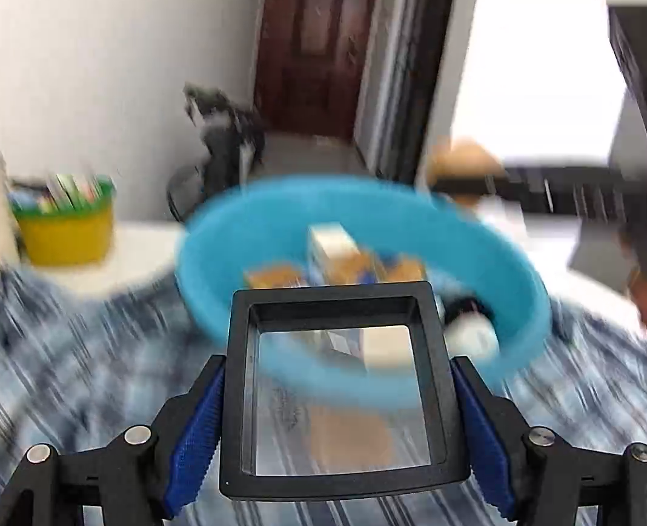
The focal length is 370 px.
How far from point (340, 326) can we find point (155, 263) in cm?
40.2

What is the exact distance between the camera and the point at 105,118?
0.982 meters

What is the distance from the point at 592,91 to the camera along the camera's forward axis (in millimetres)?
1324

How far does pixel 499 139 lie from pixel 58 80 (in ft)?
5.517

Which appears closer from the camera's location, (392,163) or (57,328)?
(57,328)

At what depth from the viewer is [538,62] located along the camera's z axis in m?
1.282

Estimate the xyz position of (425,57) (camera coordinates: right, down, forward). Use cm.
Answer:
(67.3, -138.1, 216.3)

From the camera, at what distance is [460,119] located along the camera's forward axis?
1.451 metres

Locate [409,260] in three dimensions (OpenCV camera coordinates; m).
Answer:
(0.085, -0.003, 0.365)

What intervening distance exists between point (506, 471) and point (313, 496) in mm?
52

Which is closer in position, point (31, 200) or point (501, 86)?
point (31, 200)

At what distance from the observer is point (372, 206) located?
1.591 feet

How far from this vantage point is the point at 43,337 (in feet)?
0.804

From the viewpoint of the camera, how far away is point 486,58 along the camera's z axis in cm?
129.8

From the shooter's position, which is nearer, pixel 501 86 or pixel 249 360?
pixel 249 360

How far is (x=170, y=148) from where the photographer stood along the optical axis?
164.4cm

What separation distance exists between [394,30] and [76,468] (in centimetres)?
344.8
